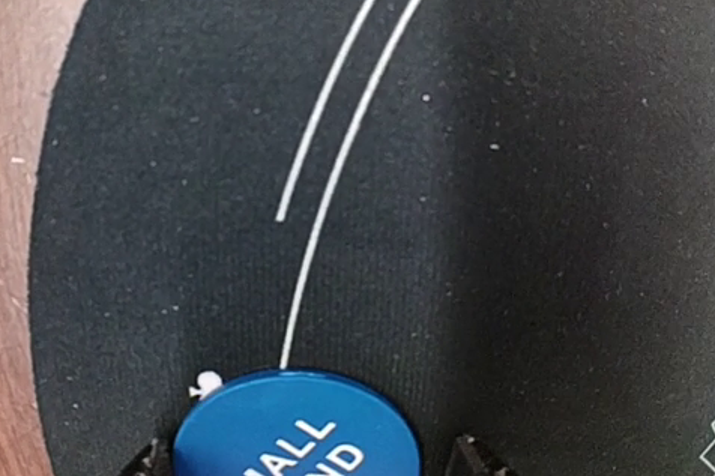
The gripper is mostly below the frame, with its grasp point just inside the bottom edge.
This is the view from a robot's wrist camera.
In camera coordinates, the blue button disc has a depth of 88 mm.
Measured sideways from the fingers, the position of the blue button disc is 3 mm left.
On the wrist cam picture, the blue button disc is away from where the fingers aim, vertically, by 6 mm up.
